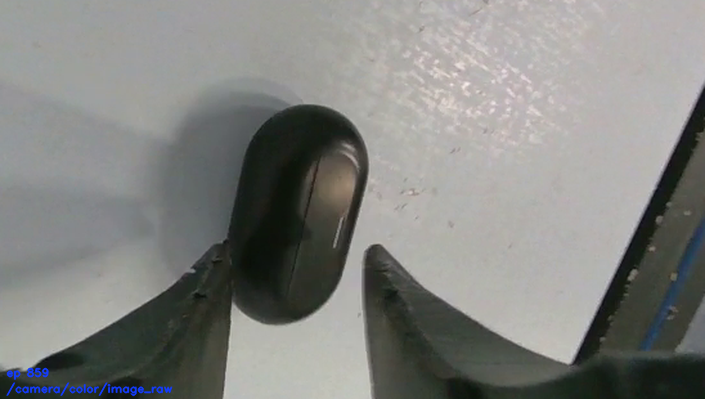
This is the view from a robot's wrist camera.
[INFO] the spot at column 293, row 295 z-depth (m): 0.160
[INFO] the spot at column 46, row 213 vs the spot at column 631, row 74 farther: spot at column 631, row 74
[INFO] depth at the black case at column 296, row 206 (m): 0.149
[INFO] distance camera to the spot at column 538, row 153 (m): 0.254
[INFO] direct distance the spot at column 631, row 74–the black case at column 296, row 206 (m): 0.209
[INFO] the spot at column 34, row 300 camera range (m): 0.138
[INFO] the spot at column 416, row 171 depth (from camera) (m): 0.210
